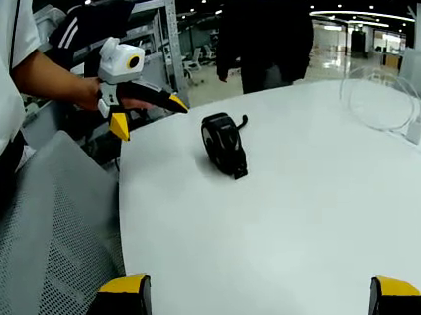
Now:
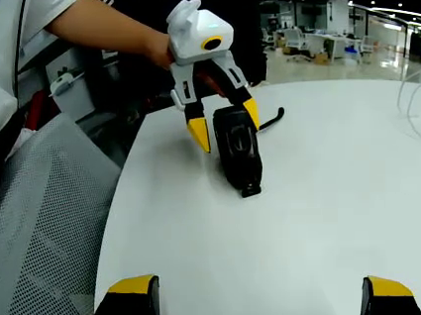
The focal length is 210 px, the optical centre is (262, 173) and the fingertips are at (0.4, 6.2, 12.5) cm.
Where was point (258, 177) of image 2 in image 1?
[244, 163]
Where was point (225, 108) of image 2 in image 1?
[211, 116]
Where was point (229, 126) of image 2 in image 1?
[218, 126]
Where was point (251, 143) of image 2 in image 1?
[237, 138]
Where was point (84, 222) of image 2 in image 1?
[96, 228]
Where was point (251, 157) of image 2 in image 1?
[236, 150]
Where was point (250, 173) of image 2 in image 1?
[237, 162]
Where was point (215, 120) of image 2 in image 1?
[204, 124]
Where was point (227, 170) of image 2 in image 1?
[218, 162]
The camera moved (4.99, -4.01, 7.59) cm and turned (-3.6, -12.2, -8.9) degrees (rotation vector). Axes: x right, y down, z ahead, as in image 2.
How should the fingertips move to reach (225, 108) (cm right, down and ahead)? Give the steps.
In image 1: (211, 116)
Lens distortion: small
Corrected for the turn = (211, 116) rotated by (3.6, 12.2, 8.9) degrees = (266, 99)
Disparity in x = 266 - 225 = 41 px
Pixels from centre = 266 - 262 = 4 px
Depth = (focal length × move right - pixels from centre × move ahead) / disparity = (210 × 4.99 - 4 × 7.59) / 41 = (1047.9 - 30.36) / 41 = 1017.54 / 41 = 24.8 cm
Right of the camera ≈ -4.6 cm
Down from the camera ≈ -8.1 cm
Offset = (right, down, depth) - fingertips = (-4.6, -8.1, 24.8) - (0.4, 6.2, 12.5) = (-5.0, -14.3, 12.3) cm
Between the fingers? no
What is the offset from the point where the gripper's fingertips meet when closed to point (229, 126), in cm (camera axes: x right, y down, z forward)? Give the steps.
In image 1: (218, 126)
Lens distortion: small
Corrected for the turn = (218, 126) rotated by (3.6, 12.2, 8.9) degrees = (272, 110)
Disparity in x = 272 - 229 = 43 px
Pixels from centre = 272 - 262 = 10 px
Depth = (focal length × move right - pixels from centre × move ahead) / disparity = (210 × 4.99 - 10 × 7.59) / 43 = (1047.9 - 75.9) / 43 = 972 / 43 = 22.6 cm
Right of the camera ≈ -3.7 cm
Down from the camera ≈ -5.3 cm
Offset = (right, down, depth) - fingertips = (-3.7, -5.3, 22.6) - (0.4, 6.2, 12.5) = (-4.1, -11.5, 10.1) cm
Between the fingers? no
